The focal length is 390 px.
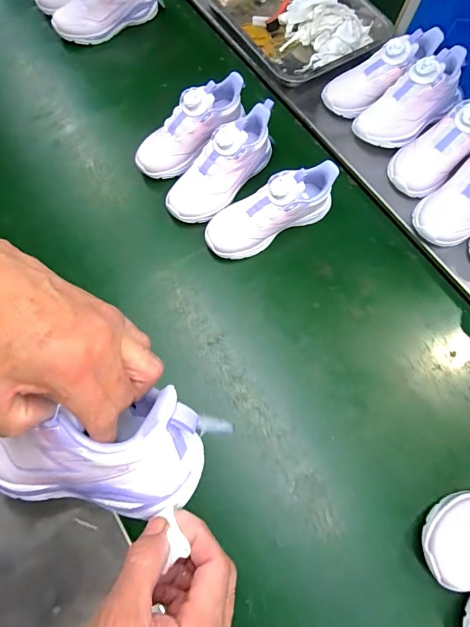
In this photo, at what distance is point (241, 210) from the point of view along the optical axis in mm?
585

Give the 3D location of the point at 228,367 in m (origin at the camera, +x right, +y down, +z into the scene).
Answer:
(-0.010, 0.072, 0.585)

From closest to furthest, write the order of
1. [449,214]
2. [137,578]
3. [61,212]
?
[137,578] < [449,214] < [61,212]

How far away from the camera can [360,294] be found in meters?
0.625

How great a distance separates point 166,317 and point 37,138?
429 millimetres

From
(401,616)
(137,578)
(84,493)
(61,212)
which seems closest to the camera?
(137,578)

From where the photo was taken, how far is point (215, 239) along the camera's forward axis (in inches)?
23.36

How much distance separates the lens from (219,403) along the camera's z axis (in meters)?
0.569

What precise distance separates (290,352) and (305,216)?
0.685 feet

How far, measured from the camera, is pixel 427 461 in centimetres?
57.9

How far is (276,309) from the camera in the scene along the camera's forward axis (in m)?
0.607

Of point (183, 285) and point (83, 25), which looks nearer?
point (183, 285)

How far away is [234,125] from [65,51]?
504 millimetres

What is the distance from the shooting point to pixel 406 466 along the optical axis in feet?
1.874

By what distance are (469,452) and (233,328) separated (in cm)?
36.7

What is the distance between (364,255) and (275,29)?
479 millimetres

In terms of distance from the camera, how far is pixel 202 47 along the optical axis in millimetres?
741

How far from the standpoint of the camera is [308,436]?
568mm

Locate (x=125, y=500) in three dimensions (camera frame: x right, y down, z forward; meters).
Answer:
(-0.078, 0.130, 0.304)

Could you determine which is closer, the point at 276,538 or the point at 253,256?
the point at 276,538

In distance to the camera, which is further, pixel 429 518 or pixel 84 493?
pixel 429 518

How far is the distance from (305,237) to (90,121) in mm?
468

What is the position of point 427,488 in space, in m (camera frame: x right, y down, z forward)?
(0.255, 0.224, 0.566)
